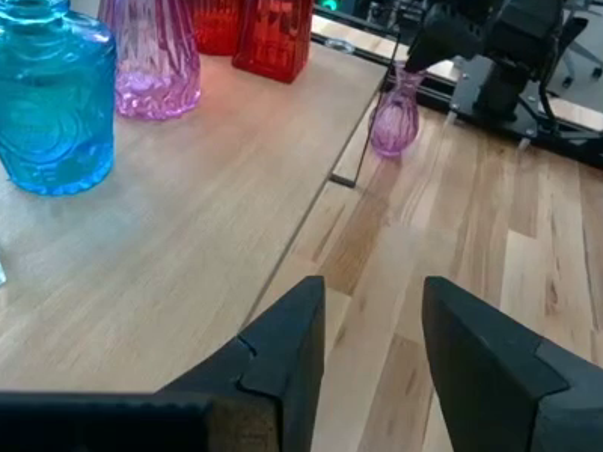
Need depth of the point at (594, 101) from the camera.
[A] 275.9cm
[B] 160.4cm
A
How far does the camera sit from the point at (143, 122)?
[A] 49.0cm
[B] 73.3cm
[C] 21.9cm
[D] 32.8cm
D
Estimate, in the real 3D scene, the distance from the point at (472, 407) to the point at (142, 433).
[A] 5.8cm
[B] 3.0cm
A
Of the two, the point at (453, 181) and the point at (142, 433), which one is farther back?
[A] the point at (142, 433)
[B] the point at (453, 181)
B
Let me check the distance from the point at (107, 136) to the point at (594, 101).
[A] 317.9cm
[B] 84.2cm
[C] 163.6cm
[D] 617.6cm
A
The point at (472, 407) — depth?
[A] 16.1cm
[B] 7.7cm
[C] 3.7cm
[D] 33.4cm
B
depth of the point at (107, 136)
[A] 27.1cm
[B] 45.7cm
A
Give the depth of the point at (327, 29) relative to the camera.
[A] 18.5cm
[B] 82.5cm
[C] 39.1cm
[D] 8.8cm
B
